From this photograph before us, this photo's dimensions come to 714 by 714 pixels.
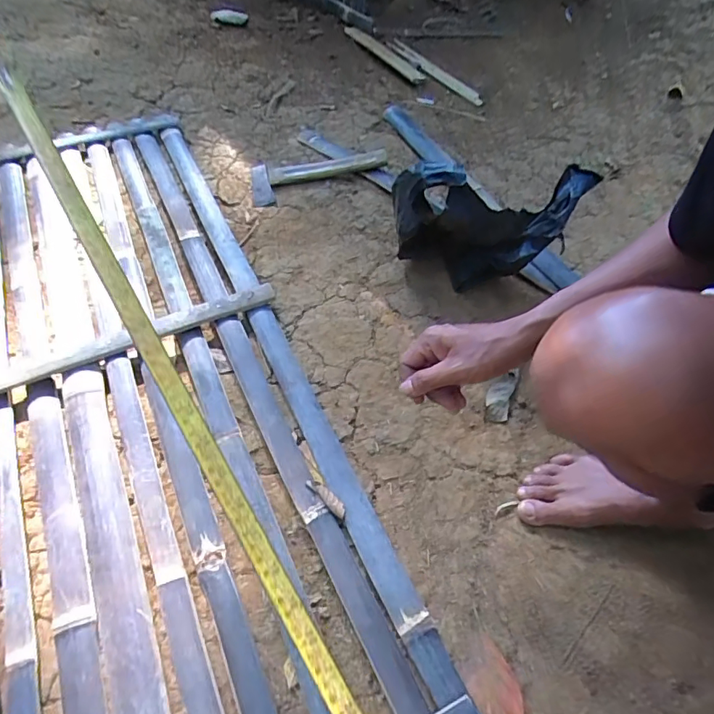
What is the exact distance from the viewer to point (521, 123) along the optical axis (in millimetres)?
1091

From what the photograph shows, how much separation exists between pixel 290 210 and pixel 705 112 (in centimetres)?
88.0

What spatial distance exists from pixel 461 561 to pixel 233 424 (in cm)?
34.3

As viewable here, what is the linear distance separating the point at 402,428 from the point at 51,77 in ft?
4.116

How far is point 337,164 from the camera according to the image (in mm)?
980

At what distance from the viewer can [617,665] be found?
53.1cm

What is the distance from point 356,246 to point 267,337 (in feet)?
0.813

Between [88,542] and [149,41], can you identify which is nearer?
[88,542]

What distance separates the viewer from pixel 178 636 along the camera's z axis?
1.762ft

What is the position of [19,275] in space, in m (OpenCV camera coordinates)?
(-0.564, -0.136, 0.846)

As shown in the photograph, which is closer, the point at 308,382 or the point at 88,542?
the point at 88,542

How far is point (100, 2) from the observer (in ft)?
4.858

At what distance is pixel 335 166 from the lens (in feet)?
3.205

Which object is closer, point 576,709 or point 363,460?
point 576,709

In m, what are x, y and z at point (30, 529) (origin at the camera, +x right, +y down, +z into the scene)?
(-0.403, 0.213, 0.625)

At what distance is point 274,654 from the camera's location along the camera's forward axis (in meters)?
0.550

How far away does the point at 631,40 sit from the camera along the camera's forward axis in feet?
4.007

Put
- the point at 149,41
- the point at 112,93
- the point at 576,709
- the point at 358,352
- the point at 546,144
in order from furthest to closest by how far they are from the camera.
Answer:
1. the point at 149,41
2. the point at 112,93
3. the point at 546,144
4. the point at 358,352
5. the point at 576,709

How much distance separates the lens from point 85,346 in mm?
769

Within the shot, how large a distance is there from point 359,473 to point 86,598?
0.344 metres

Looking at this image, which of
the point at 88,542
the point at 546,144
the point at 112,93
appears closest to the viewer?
the point at 88,542

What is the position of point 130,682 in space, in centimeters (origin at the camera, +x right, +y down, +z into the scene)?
(-23.4, 33.7, 52.3)

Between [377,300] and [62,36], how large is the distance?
125.9cm
